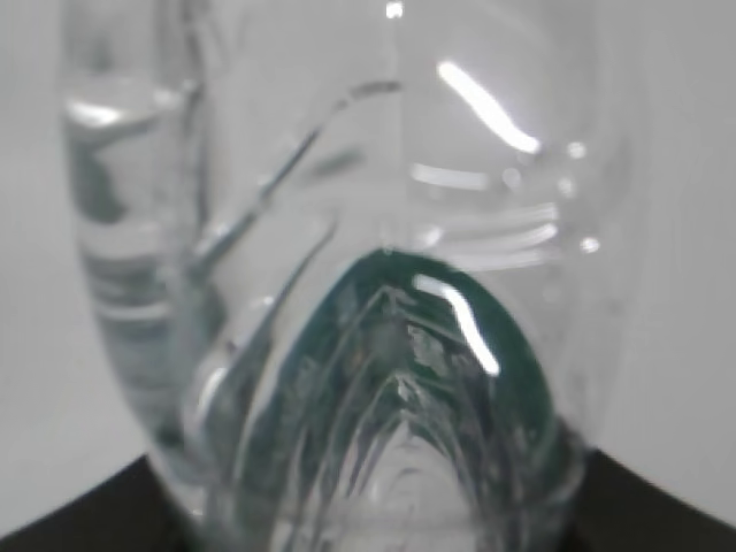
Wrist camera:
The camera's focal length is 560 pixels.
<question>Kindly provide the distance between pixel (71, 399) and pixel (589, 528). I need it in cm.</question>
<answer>Around 31.7 centimetres.</answer>
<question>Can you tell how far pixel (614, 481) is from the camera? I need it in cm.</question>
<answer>It's about 7.3 centimetres away.</answer>
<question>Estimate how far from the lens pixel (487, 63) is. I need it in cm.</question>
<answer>Pixel (487, 63) sits about 33.1 centimetres away.</answer>
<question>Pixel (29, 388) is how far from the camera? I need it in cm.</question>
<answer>Roughly 28.3 centimetres from the viewpoint.</answer>
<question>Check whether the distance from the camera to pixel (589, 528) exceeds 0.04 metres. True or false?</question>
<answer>True.</answer>
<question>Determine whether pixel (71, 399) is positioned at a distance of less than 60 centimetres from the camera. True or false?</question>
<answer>True.</answer>
